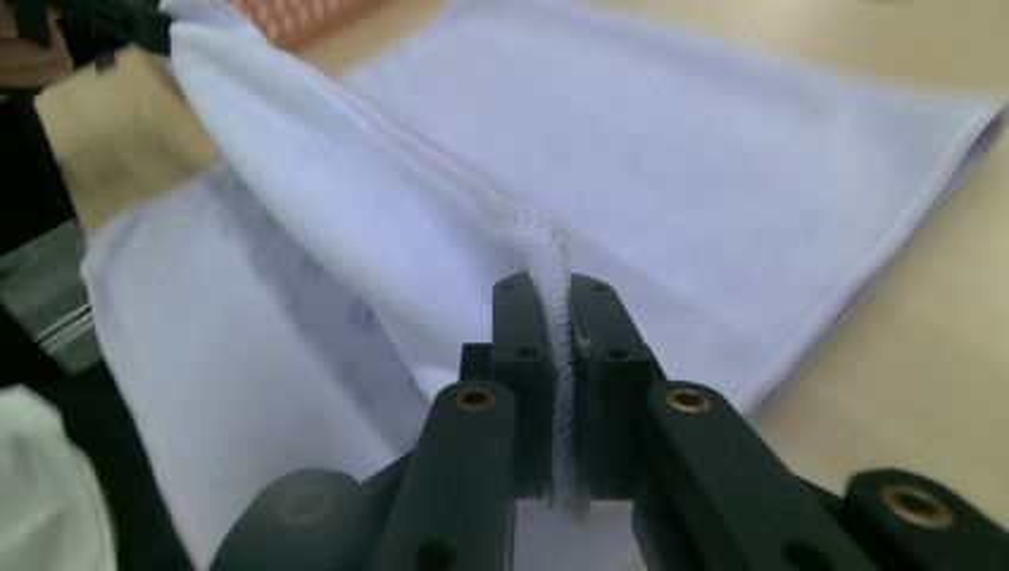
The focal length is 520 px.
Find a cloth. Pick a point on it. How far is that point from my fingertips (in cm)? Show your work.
Where the fingertips would meet: at (544, 315), depth ≈ 11.2 cm
Cloth: at (741, 174), depth ≈ 25.7 cm
Forward = object depth − fingertip depth = 25.7 − 11.2 = 14.5 cm
Right of the fingertips ≈ 11.0 cm
Down from the fingertips ≈ -6.1 cm
Total distance = √(forward² + right² + down²) = √(14.5² + 11.0² + (-6.1)²) = 19.2 cm
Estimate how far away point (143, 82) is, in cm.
47.3
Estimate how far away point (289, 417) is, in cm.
22.1
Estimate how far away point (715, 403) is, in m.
0.07
